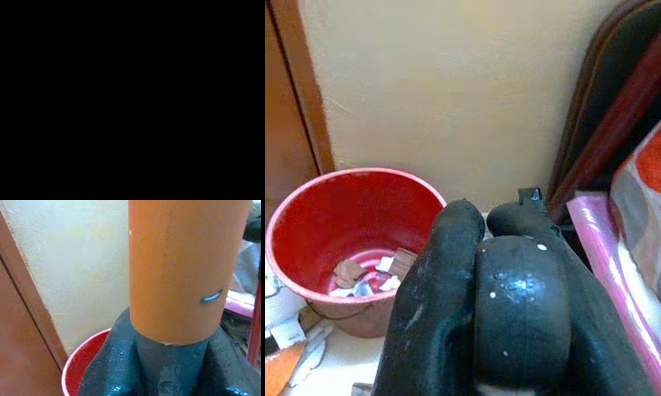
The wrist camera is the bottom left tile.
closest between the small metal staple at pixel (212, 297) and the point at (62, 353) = the small metal staple at pixel (212, 297)
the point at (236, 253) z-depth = 5.6 centimetres
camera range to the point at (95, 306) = 77.3 centimetres
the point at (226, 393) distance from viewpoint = 5.7 centimetres
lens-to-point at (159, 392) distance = 6.9 centimetres
